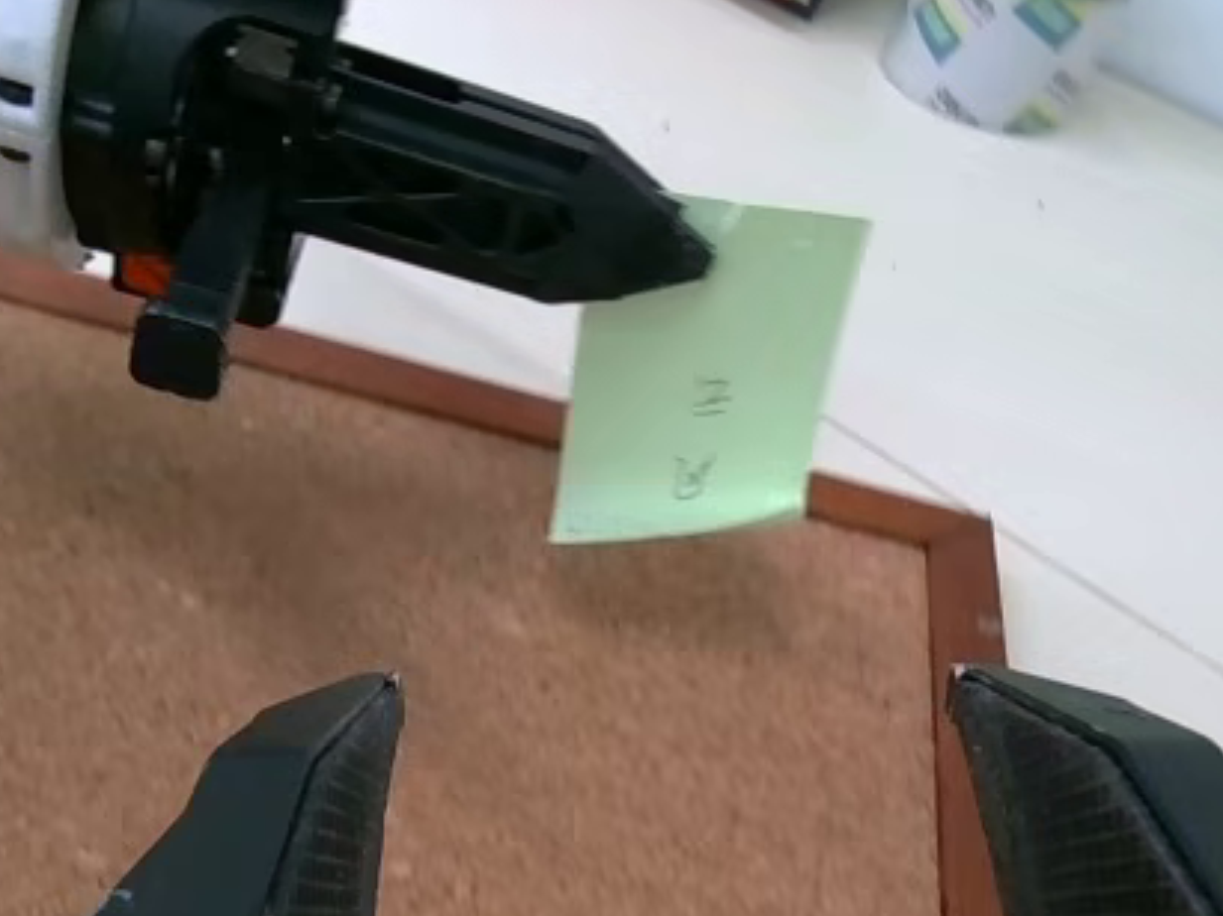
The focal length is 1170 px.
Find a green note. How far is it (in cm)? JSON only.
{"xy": [706, 367], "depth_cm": 23.2}
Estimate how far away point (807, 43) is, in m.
0.54
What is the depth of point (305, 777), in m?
0.08
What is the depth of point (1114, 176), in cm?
50.6
